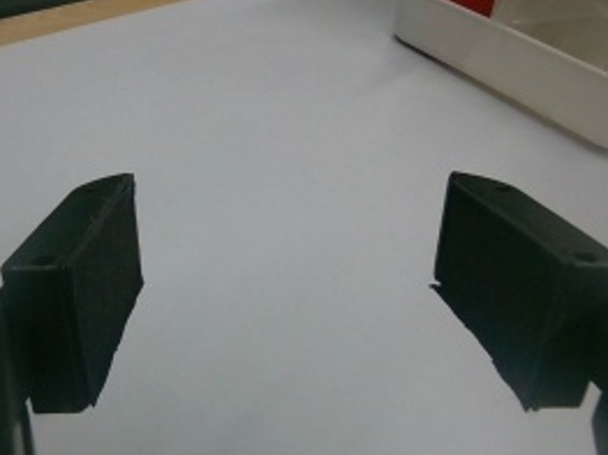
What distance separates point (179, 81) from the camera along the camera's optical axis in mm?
343

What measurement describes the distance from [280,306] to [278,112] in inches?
6.26

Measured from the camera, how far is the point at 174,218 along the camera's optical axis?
255 millimetres

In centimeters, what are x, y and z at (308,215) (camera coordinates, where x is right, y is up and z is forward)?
(0.2, 0.6, 27.7)

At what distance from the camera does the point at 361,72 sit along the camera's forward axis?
402 millimetres

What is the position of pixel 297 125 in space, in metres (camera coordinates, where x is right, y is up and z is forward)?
(-0.005, 0.067, 0.334)

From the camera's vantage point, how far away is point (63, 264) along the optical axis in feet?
0.23

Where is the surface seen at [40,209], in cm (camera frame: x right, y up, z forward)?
(-13.2, 0.9, 24.0)

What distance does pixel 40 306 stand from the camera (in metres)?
0.07

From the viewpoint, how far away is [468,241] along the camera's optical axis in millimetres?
99

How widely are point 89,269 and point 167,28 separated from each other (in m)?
0.36

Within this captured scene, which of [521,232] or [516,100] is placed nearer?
[521,232]

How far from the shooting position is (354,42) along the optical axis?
0.44 m

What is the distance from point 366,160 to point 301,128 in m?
0.05

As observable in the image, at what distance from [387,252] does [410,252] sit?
0.044 ft

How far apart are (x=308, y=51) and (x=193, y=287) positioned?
0.26m

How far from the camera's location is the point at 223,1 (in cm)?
44.7

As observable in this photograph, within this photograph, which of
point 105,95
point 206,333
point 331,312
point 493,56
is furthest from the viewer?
point 493,56

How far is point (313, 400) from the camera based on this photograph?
20.2 centimetres

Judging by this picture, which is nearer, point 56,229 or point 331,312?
point 56,229

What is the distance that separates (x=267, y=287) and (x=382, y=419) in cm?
7.7

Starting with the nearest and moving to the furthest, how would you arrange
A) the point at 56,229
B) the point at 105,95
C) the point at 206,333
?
1. the point at 56,229
2. the point at 206,333
3. the point at 105,95

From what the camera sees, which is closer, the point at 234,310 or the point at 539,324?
the point at 539,324
